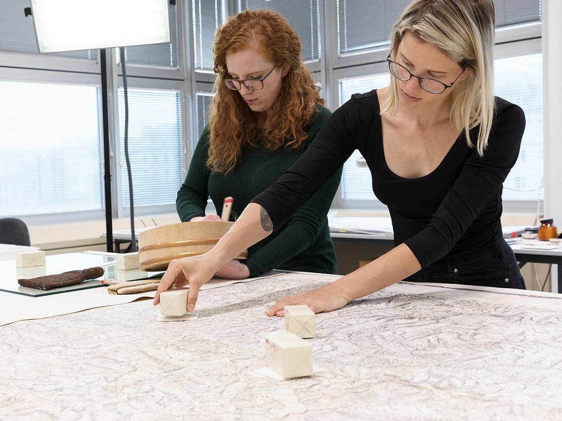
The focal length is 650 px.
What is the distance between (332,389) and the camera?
728 millimetres

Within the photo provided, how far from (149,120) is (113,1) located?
2.69m

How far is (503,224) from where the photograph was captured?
14.1 feet

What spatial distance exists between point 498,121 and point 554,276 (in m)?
3.20

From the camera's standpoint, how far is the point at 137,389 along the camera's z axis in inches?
28.7

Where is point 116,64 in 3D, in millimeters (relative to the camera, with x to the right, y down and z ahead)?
(-1285, -1147, 5017)

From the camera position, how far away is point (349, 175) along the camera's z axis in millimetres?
5397

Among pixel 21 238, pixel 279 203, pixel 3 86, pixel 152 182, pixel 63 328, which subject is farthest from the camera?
pixel 152 182

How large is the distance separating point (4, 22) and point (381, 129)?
3836 mm

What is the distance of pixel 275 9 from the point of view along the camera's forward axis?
18.4ft

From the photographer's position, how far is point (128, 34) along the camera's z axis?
2700mm

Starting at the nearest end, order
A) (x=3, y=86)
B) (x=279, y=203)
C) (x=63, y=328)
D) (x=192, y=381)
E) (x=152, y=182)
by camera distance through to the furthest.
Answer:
(x=192, y=381) < (x=63, y=328) < (x=279, y=203) < (x=3, y=86) < (x=152, y=182)

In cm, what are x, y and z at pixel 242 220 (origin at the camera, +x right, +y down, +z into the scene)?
(-8, 2, 136)

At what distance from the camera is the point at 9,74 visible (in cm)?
442

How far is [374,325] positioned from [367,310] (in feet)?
0.39

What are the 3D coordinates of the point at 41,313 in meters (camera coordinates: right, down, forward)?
(-0.43, 0.18, 1.15)

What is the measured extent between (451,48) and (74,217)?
4092mm

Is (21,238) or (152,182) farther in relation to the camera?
(152,182)

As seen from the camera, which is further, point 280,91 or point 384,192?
point 280,91

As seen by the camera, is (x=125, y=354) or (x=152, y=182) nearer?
(x=125, y=354)

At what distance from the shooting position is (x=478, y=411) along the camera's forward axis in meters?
0.65

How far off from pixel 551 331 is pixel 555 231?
2.53 meters

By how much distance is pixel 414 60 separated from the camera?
1281 millimetres
